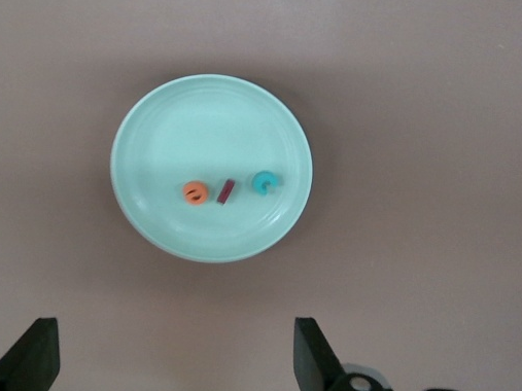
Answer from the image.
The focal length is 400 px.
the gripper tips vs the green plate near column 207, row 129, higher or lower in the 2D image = lower
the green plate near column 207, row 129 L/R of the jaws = right
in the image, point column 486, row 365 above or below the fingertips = below
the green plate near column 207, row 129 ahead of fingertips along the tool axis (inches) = 9.6
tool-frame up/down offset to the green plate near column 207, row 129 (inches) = 3.4 up
